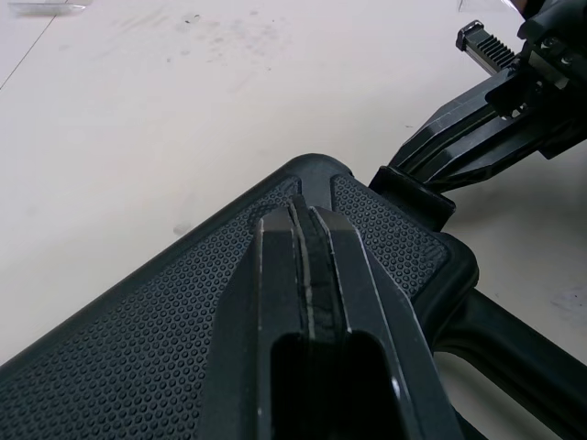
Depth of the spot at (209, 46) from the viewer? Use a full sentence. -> Looking through the camera, the spot at (209, 46) is about 0.266 meters away.
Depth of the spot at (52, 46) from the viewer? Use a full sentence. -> In camera coordinates, the spot at (52, 46) has a depth of 0.281 meters.
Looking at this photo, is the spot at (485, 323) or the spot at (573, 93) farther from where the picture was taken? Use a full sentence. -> For the spot at (485, 323) versus the spot at (573, 93), the deeper object is the spot at (573, 93).
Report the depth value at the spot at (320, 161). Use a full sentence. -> As far as I can tell, the spot at (320, 161) is 0.133 meters from the camera.
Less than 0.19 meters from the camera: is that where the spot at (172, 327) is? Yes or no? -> yes
